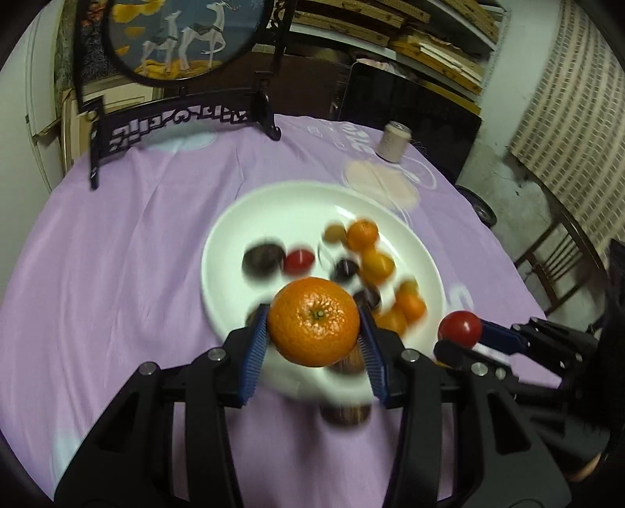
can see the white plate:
yes
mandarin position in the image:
x=314, y=320
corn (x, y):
not in view
